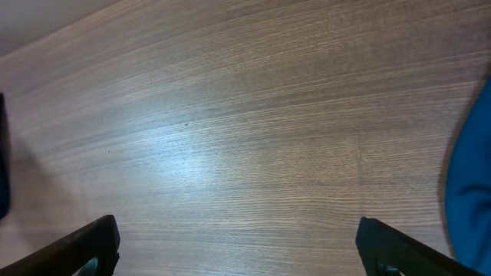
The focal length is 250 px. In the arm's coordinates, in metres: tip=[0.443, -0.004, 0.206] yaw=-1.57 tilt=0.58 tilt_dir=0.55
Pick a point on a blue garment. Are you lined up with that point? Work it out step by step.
Blue garment: pixel (468, 188)
Going straight down, the gripper lands at: (302, 176)
Gap right in the picture ≈ 0.155 m
Gap up in the picture ≈ -0.005 m
Picture right, in the arm's axes = (cos(yaw), sin(yaw)) = (cos(-1.57), sin(-1.57)) = (0.001, -1.000)
Picture up, in the arm's axes = (-sin(yaw), cos(yaw)) = (1.000, 0.001)
Move = gap right * picture right + gap up * picture up = 0.155 * (0.001, -1.000) + (-0.005) * (1.000, 0.001) = (-0.005, -0.155) m
Target = tip + move = (0.443, -0.004) + (-0.005, -0.155) = (0.438, -0.159) m
Length of the move = sqrt((-0.005)^2 + (-0.155)^2) = 0.155 m
Lined up (within 0.02 m)? 0.155 >= 0.02, so no
